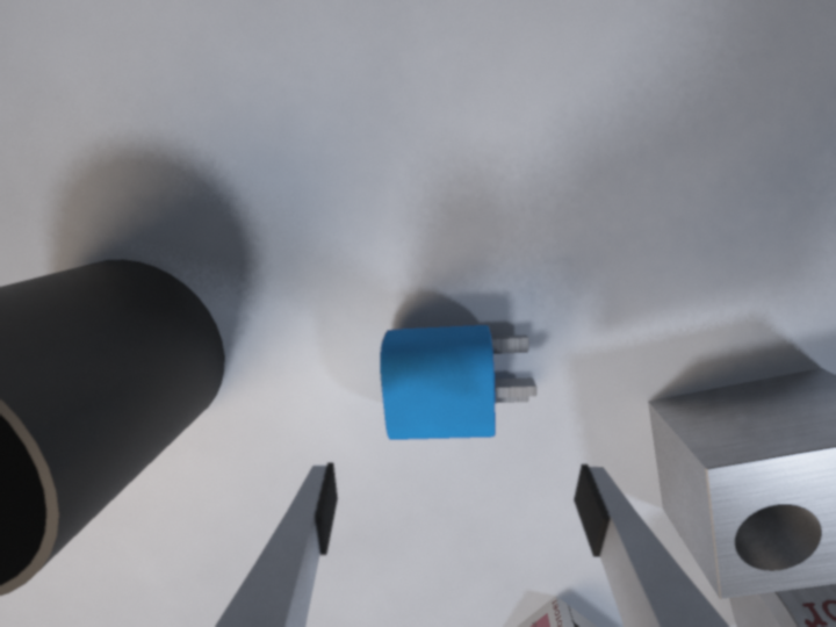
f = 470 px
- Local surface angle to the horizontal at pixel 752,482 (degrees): 0
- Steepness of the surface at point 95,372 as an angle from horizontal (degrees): 90
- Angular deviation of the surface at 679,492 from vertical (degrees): 0
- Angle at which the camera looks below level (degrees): 73
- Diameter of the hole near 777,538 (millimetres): 28
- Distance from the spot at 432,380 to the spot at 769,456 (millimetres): 113
